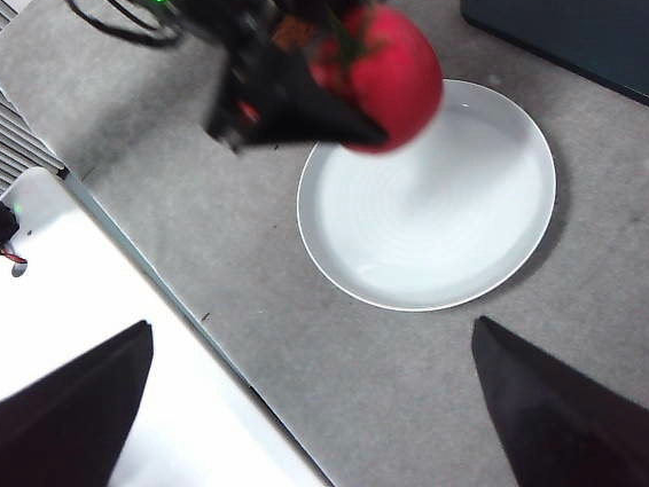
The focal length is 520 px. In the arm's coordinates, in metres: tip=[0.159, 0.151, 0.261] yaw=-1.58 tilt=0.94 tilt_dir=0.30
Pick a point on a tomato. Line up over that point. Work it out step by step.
Tomato: at (390, 64)
Where the gripper would land: (461, 435)
Error right in the picture: about 0.006 m (as if seen from straight overhead; perspective puts the point's pixel left of the landing spot)
Error up in the picture: about 0.163 m
Picture right, in the arm's axes = (cos(yaw), sin(yaw)) = (cos(-1.58), sin(-1.58)) = (-0.009, -1.000)
Picture up, in the arm's axes = (-sin(yaw), cos(yaw)) = (1.000, -0.009)
Move = error right * picture right + error up * picture up = 0.006 * (-0.009, -1.000) + 0.163 * (1.000, -0.009) = (0.163, -0.007) m
Target = tip + move = (0.159, 0.151) + (0.163, -0.007) = (0.322, 0.144) m
Distance to move = sqrt(0.163^2 + (-0.007)^2) = 0.163 m
Already lined up (within 0.02 m)? 0.163 >= 0.02, so no
